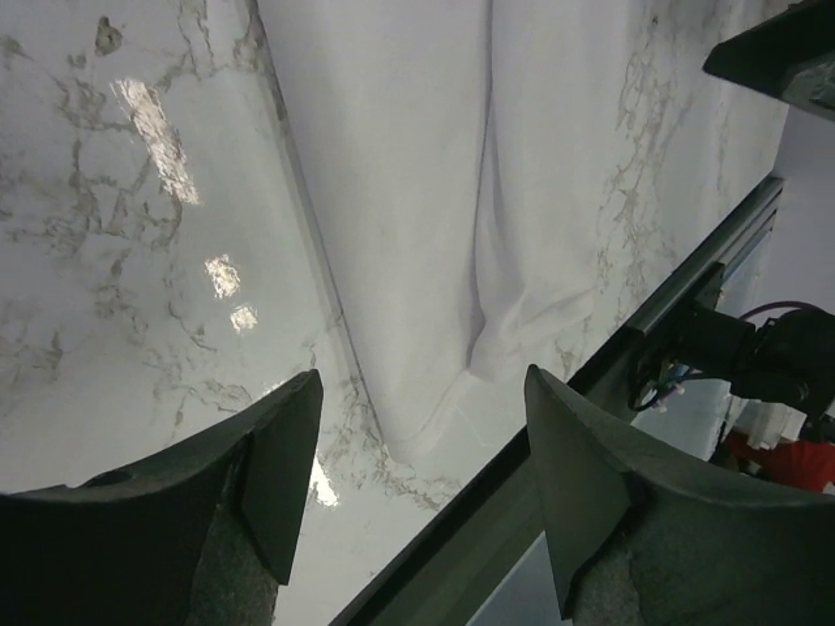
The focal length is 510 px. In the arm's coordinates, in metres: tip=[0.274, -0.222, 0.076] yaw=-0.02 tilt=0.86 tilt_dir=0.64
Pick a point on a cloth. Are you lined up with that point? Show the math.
Cloth: pixel (457, 221)
Spot straight below the gripper: (302, 315)
Error right in the image ~ 0.085 m
Error up in the image ~ 0.023 m
Image right, in the arm's axes = (cos(yaw), sin(yaw)) = (cos(-0.02), sin(-0.02)) = (1.000, -0.020)
Image up, in the arm's axes = (-sin(yaw), cos(yaw)) = (0.020, 1.000)
Move = error right * image right + error up * image up = 0.085 * (1.000, -0.020) + 0.023 * (0.020, 1.000) = (0.085, 0.021) m
Goal = tip + move = (0.274, -0.222) + (0.085, 0.021) = (0.359, -0.201) m
Distance to move = sqrt(0.085**2 + 0.021**2) = 0.088 m
Lined up (within 0.02 m)? 0.088 >= 0.02, so no
